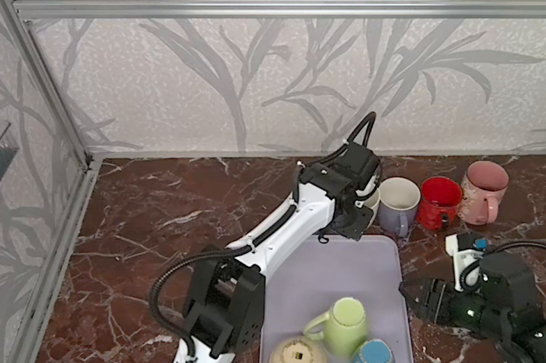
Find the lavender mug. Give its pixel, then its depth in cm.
(397, 205), 110.3 cm
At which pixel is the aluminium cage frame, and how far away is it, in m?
(29, 11), 0.961 m
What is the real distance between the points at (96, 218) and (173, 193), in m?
0.175
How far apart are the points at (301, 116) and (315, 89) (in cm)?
8.1
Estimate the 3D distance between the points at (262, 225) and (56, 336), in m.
0.521
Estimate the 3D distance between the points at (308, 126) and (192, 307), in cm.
65.9
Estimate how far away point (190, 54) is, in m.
1.068
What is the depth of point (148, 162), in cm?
125.8
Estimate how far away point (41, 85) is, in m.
1.074
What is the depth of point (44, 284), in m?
1.070
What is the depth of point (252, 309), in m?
0.628
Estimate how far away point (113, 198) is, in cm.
115.7
